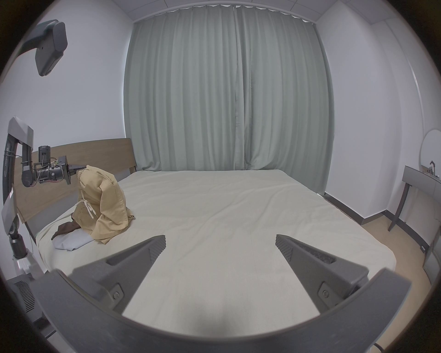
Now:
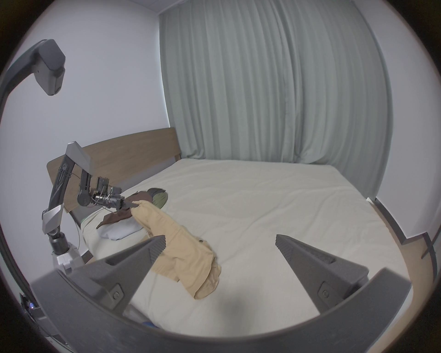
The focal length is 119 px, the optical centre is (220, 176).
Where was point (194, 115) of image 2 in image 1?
[151, 127]
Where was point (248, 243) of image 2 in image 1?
[206, 236]
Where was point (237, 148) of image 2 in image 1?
[192, 159]
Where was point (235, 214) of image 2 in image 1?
[191, 214]
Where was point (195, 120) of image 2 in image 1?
[151, 132]
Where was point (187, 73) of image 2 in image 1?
[148, 85]
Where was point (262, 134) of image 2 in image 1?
[215, 145]
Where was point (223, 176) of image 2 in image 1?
[179, 184]
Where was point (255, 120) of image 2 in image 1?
[208, 132]
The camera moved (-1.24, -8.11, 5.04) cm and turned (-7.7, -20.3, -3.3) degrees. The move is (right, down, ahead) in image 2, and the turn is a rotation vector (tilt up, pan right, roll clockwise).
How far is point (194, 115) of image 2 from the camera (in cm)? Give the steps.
Match in image 1: (151, 127)
Lens distortion: too large to triangulate
Depth ≈ 139.2 cm
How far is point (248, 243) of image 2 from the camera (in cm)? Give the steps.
Match in image 1: (206, 236)
Lens distortion: too large to triangulate
Depth ≈ 42.4 cm
